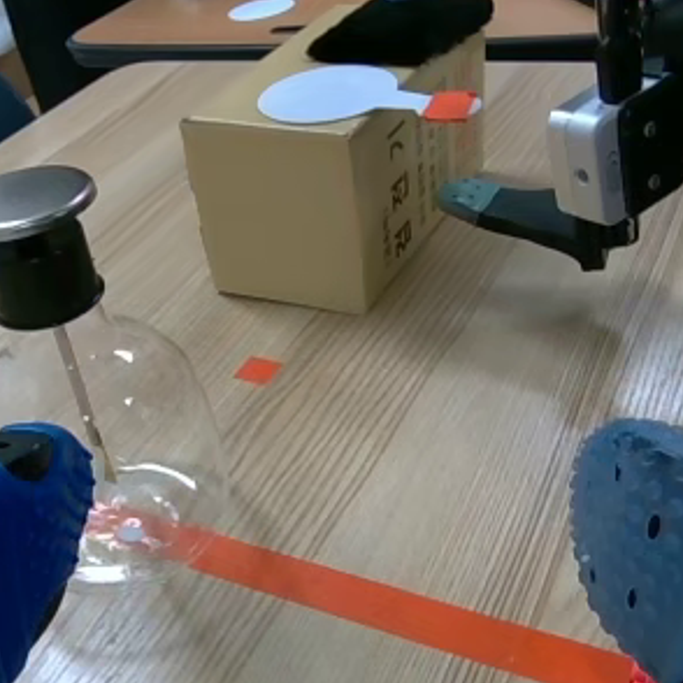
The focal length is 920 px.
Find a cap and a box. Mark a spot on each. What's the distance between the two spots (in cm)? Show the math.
Cap: at (17, 219), depth ~ 27.9 cm
Box: at (317, 210), depth ~ 45.4 cm
Offset in the image plane ~ 11.2 cm
Depth offset = 45.4 - 27.9 = 17.5 cm
Straight-line distance = sqrt(offset in the image plane**2 + depth offset**2) = sqrt(11.2**2 + 17.5**2) = 20.8 cm
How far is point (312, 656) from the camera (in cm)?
32.1
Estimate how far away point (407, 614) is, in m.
0.328
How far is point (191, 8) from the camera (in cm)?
99.8
